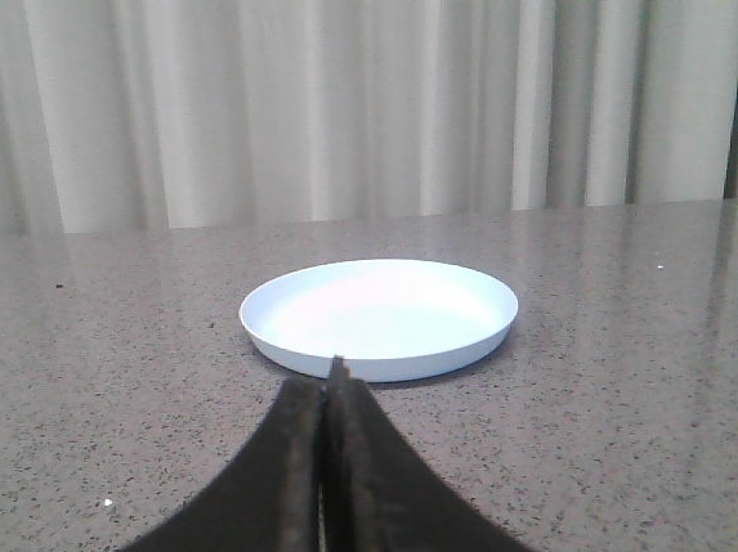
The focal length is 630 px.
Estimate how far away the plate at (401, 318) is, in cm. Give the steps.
Actual size ≈ 17.4 cm
Edges: (241, 320), (513, 320)
Size in pixels = 513 - 241 = 272 px
Depth = focal length · actual size / size in pixels = 630 · 17.4 / 272 = 40.3 cm
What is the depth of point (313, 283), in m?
0.496
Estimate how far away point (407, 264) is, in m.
0.507
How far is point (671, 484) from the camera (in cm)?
26.2
